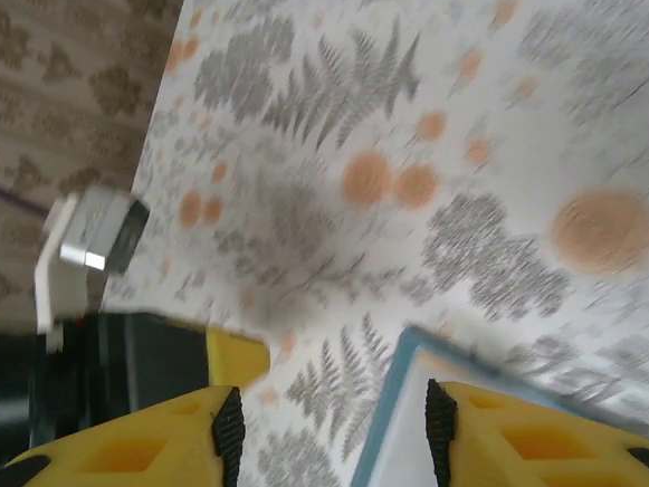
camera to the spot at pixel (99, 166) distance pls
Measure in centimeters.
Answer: The depth is 59.0 centimeters.
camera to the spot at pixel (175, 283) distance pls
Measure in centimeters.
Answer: The depth is 43.7 centimeters.
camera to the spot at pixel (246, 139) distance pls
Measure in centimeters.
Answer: The depth is 40.1 centimeters.
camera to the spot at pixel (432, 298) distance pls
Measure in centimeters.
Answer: The depth is 25.4 centimeters.
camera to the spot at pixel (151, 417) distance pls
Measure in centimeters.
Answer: The depth is 7.5 centimeters.
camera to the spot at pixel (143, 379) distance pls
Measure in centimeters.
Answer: The depth is 18.4 centimeters.
